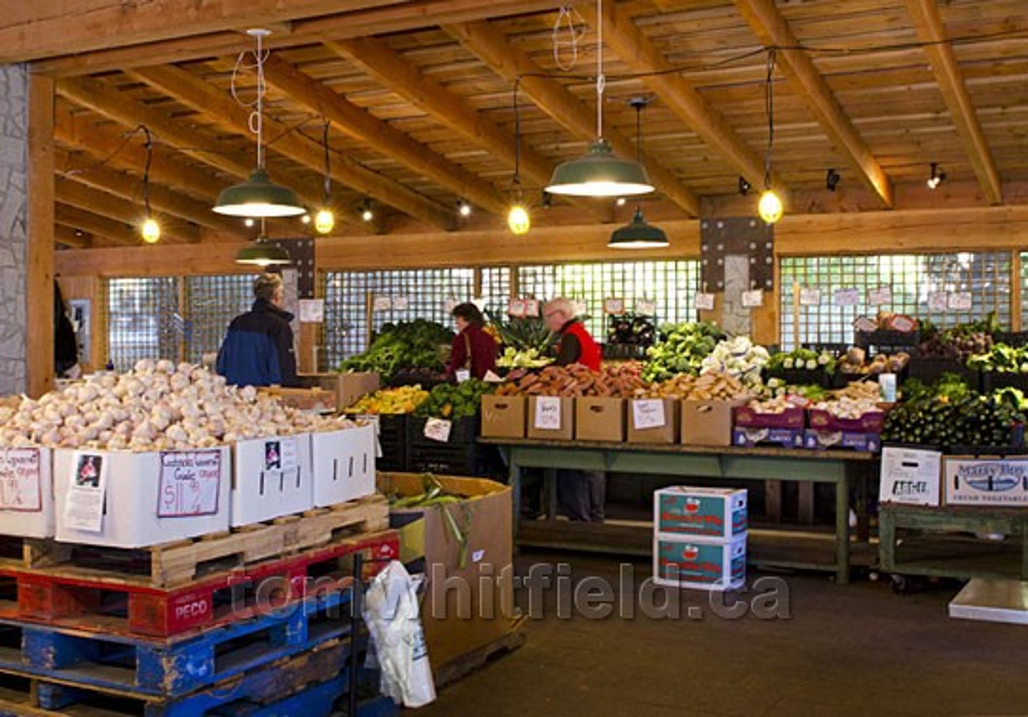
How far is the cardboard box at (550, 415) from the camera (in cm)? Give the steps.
Edges: (527, 417), (573, 417)
True span ≈ 31.1 cm
Span in pixels = 573 - 527 = 46 px
Focal length ≈ 1160 px
Distance = focal length × true span / span in pixels = 1160 × 31.1 / 46 = 784.3 cm
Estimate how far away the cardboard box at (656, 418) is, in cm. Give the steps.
Edges: (627, 421), (679, 421)
True span ≈ 33.6 cm
Span in pixels = 679 - 627 = 52 px
Distance = focal length × true span / span in pixels = 1160 × 33.6 / 52 = 749.5 cm
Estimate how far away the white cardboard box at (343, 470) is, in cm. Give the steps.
Edges: (342, 428), (342, 503)
True span ≈ 29.2 cm
Span in pixels = 503 - 428 = 75 px
Distance = focal length × true span / span in pixels = 1160 × 29.2 / 75 = 451.6 cm
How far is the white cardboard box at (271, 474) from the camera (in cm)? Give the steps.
Edges: (270, 437), (270, 520)
True span ≈ 29.4 cm
Span in pixels = 520 - 437 = 83 px
Distance = focal length × true span / span in pixels = 1160 × 29.4 / 83 = 410.9 cm
